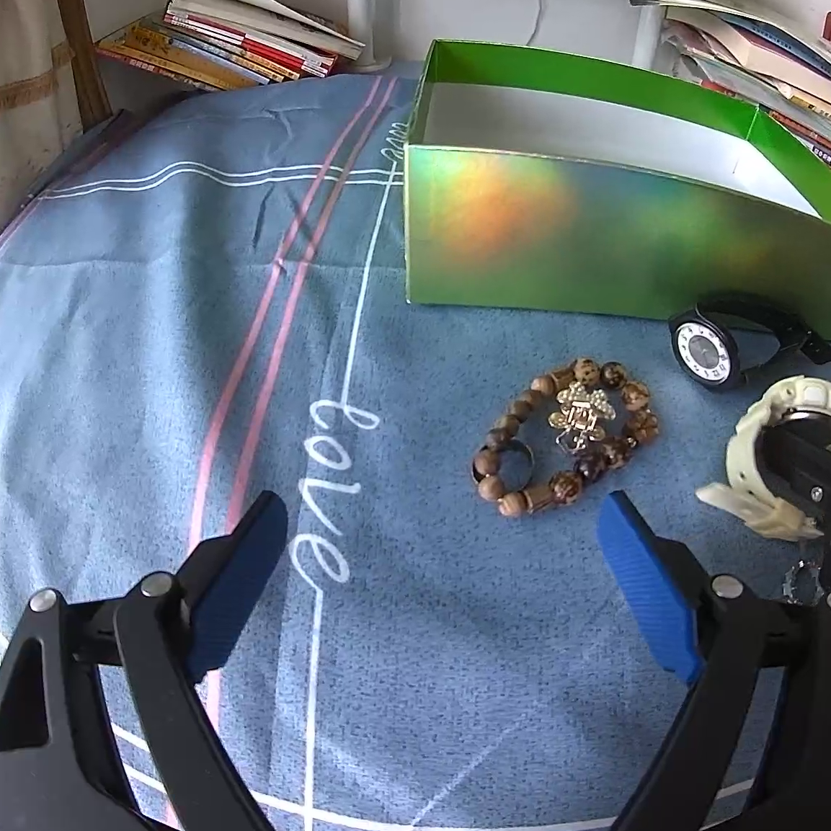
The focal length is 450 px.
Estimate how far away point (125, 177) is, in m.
0.278
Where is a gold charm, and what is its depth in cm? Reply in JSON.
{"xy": [582, 407], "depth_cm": 14.4}
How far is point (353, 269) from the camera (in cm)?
20.0
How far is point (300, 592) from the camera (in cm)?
11.7
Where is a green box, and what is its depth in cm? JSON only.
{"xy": [566, 182], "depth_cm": 13.3}
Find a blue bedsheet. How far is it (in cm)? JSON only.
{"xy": [194, 329], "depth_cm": 17.5}
